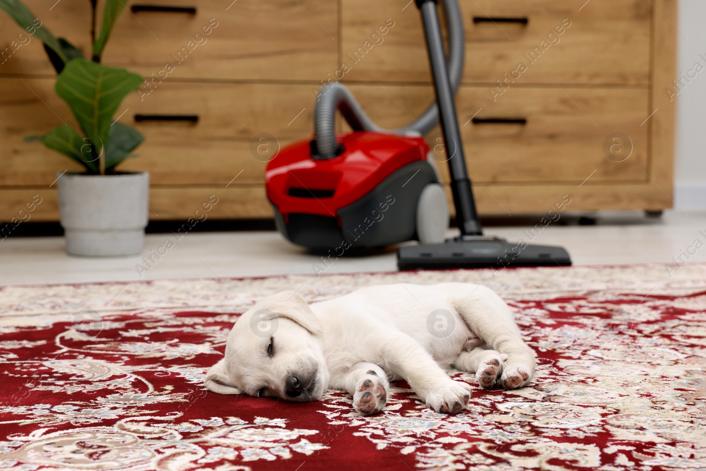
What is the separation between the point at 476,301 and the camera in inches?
44.0

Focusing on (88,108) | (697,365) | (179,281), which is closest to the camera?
(697,365)

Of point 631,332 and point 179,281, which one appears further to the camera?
point 179,281

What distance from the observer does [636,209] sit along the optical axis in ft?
10.8

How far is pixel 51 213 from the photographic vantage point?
2.82m

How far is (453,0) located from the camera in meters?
2.77

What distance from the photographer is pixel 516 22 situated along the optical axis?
3.09 meters

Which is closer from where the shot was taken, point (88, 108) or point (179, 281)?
point (179, 281)

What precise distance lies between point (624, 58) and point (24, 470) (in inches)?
123

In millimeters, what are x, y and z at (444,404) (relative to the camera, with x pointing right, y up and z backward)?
(113, -209, -873)

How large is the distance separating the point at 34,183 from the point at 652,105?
272 cm

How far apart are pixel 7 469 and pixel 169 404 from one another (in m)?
0.25

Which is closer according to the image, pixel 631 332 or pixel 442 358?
pixel 442 358

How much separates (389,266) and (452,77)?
3.16ft

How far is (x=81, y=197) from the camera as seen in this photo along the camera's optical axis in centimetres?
243

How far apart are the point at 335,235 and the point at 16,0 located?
1263 mm

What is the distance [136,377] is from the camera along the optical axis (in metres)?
1.07

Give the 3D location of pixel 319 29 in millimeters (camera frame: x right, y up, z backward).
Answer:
(-141, 860, -2939)

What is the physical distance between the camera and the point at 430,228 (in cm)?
250

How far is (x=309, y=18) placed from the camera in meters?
2.93

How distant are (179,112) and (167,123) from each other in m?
0.07

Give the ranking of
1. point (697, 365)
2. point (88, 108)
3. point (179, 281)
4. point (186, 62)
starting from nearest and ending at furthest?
point (697, 365)
point (179, 281)
point (88, 108)
point (186, 62)

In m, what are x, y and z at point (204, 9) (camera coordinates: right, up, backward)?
(-0.60, 0.92, -2.84)
